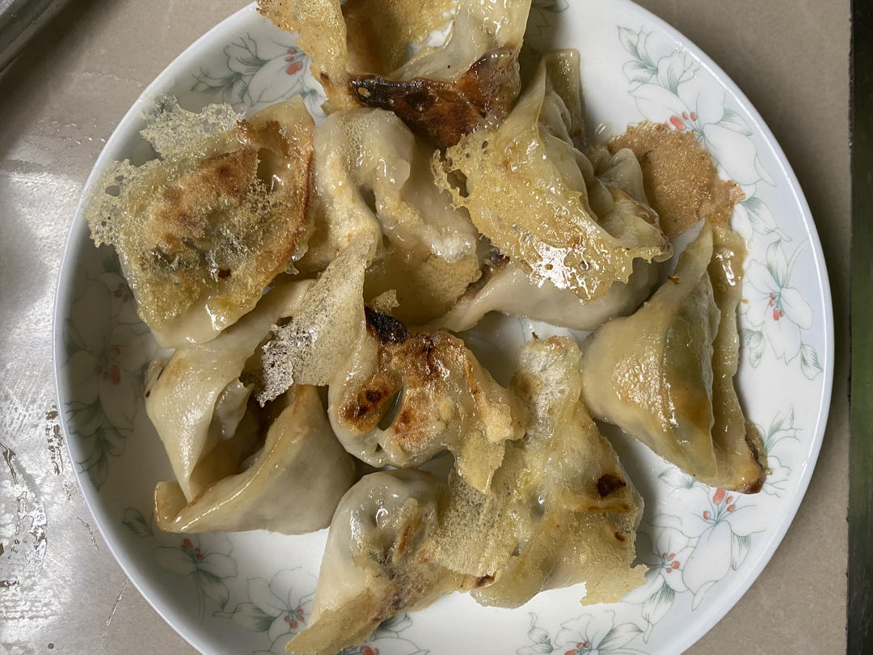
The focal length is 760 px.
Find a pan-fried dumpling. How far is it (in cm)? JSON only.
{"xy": [546, 500], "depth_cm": 23.6}
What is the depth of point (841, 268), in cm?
25.1
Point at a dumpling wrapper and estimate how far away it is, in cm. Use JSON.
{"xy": [683, 369], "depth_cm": 21.7}
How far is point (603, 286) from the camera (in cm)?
21.9
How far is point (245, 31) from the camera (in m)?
0.232
